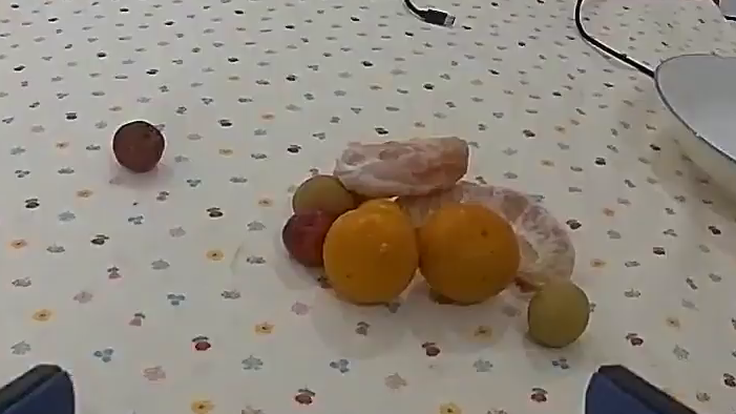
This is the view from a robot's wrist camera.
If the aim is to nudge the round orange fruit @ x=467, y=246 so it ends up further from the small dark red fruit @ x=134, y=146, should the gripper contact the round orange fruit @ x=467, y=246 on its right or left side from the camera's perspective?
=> left
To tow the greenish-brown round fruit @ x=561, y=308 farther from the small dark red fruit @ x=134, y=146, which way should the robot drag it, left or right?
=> right
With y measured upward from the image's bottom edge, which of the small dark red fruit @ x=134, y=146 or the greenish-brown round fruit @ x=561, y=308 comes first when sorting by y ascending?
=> the greenish-brown round fruit
